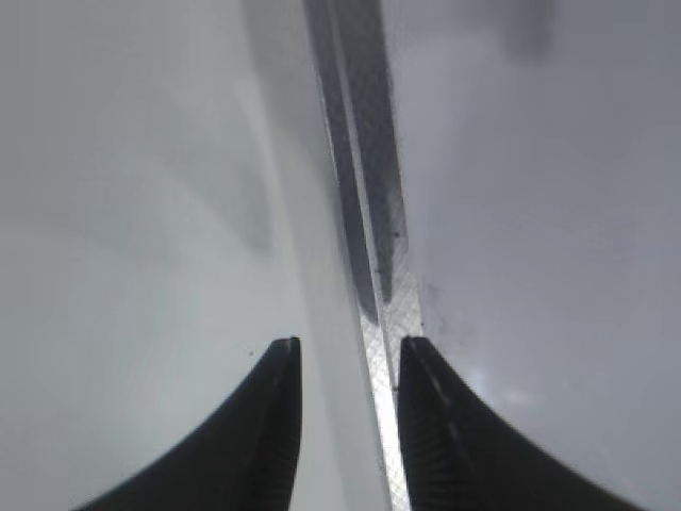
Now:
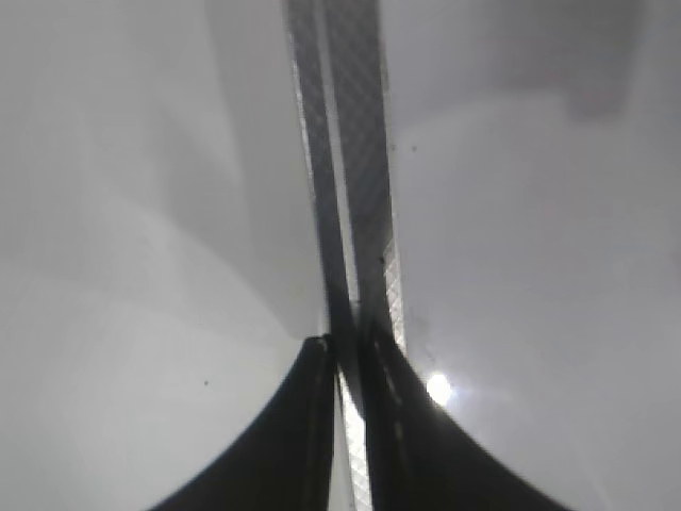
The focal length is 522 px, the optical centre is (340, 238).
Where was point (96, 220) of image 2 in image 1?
[170, 208]
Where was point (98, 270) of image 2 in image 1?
[170, 250]
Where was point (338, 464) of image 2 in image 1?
[366, 426]
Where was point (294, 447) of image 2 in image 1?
on the gripper
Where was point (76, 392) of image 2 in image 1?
[146, 356]
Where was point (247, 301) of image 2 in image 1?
[289, 276]
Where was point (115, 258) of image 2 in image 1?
[183, 239]
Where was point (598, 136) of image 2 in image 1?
[576, 131]
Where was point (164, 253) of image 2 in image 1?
[222, 235]
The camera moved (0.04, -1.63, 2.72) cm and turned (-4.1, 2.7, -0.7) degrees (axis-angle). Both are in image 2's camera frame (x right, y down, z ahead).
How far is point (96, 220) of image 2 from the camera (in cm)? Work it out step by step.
Match in image 1: (170, 208)
Lens distortion: small
Corrected for the turn = (170, 208) rotated by (4.1, -2.7, 0.7) degrees = (142, 167)
Disparity in y = 167 − 220 = -53 px
Pixels from centre = 167 − 238 = -71 px
Depth = (focal length × move down − pixels from centre × move ahead) ÷ disparity = (522 × (-1.63) − (-71) × 2.72) ÷ (-53) = (-850.86 − (-193.12)) ÷ (-53) = -657.74 ÷ (-53) = 12.4 cm
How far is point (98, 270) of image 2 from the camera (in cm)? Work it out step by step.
Match in image 1: (170, 250)
Lens distortion: small
Corrected for the turn = (170, 250) rotated by (4.1, -2.7, 0.7) degrees = (142, 210)
Disparity in y = 210 − 270 = -60 px
Pixels from centre = 210 − 238 = -28 px
Depth = (focal length × move down − pixels from centre × move ahead) ÷ disparity = (522 × (-1.63) − (-28) × 2.72) ÷ (-60) = (-850.86 − (-76.16)) ÷ (-60) = -774.7 ÷ (-60) = 12.9 cm
